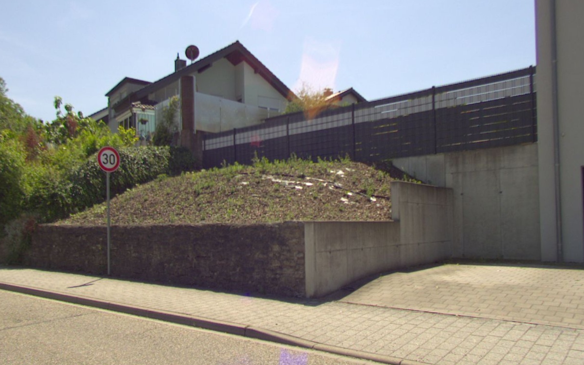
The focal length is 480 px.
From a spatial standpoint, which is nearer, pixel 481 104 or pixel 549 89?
pixel 549 89

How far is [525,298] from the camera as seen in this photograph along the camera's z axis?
7.06 metres

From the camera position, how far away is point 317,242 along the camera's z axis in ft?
25.6

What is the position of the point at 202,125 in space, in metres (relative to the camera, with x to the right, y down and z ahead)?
(-3.66, -2.25, 19.55)

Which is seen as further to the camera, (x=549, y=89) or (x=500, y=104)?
(x=500, y=104)

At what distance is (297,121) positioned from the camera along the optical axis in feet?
54.6

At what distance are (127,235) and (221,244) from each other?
3033 mm

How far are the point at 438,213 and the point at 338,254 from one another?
15.9 ft

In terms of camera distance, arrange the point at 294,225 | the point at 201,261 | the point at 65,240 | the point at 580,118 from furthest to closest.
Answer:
the point at 65,240, the point at 580,118, the point at 201,261, the point at 294,225

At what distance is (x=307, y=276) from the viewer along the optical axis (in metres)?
7.86

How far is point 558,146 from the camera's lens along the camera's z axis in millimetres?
11756

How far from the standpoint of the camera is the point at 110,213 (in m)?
13.8

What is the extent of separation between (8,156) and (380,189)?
1141 cm

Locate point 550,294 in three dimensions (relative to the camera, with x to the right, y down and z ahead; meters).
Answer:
(3.64, 1.56, 7.17)

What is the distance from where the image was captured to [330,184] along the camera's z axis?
12225 millimetres

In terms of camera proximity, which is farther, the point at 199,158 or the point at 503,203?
the point at 199,158

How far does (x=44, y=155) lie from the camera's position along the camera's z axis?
55.9 feet

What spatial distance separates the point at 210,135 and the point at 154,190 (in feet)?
15.7

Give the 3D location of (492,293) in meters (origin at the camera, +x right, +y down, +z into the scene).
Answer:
(2.94, 1.62, 7.40)

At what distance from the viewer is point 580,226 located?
11.5m

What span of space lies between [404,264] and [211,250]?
4.15 metres

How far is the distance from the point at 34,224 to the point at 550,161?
13.8 m

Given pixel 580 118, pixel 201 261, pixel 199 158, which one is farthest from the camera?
pixel 199 158
